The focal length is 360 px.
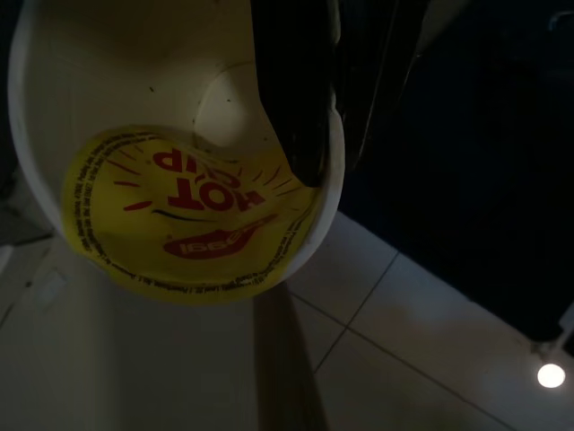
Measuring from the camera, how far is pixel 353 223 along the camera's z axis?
0.68m

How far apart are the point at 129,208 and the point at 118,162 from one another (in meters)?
0.02

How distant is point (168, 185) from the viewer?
12.3cm

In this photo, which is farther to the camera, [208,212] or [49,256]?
[49,256]

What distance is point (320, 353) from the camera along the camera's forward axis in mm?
724

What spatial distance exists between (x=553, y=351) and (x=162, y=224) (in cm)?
85.4

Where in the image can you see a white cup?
[117,72]

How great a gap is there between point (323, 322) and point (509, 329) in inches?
14.45

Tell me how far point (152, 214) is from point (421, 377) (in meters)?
0.76

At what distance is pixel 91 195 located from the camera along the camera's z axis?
11.4 cm

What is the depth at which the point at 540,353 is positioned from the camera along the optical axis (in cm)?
70.1

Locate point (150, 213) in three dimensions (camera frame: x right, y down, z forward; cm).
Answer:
(-4.4, -0.3, 11.5)

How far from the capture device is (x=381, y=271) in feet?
2.28

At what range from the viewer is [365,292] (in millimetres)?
704

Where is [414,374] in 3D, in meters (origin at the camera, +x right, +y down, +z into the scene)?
(0.261, 0.312, 0.723)

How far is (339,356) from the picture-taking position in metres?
0.72

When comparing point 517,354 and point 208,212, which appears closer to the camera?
point 208,212
